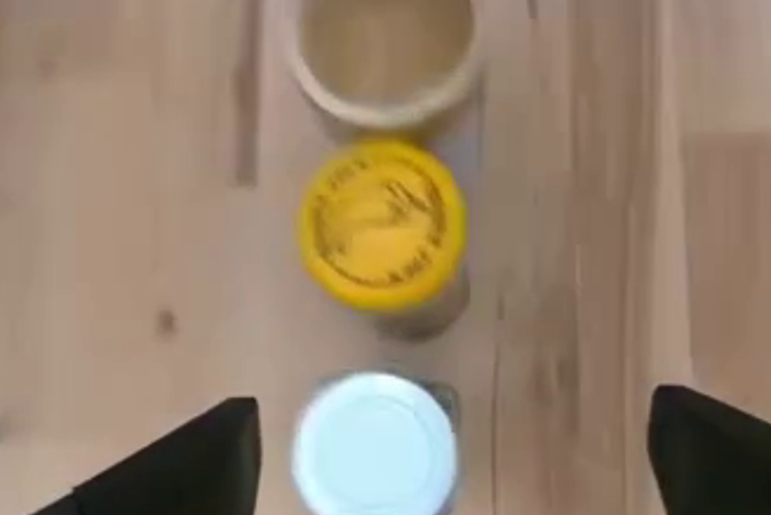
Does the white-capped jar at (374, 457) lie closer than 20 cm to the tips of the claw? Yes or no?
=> Yes.
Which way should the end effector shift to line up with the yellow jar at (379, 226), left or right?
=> Left, no doubt.
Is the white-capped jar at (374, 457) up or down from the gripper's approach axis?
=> You'd move down.
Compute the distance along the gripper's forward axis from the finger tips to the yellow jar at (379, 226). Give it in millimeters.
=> That'd be 111 mm.
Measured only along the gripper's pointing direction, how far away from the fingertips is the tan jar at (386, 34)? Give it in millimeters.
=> 139 mm along the approach axis.
